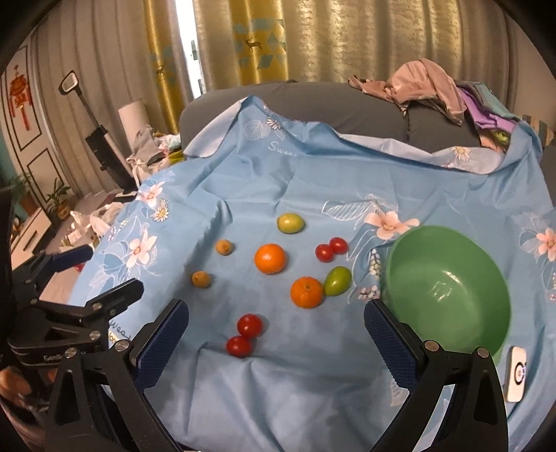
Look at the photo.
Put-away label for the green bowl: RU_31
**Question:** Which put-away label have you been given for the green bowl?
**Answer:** RU_31

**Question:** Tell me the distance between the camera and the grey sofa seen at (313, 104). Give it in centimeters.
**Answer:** 53.4 cm

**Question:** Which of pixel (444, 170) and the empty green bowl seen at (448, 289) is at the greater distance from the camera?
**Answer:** Pixel (444, 170)

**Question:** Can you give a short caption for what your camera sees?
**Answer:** Small colourful round items and a bowl on a floral cloth

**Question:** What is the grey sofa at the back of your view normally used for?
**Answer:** Sitting or lounging on

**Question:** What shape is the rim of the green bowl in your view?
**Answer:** The rim of the green bowl is round.

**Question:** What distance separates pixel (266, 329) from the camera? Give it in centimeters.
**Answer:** 26.2 cm

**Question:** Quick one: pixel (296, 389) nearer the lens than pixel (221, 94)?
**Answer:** Yes

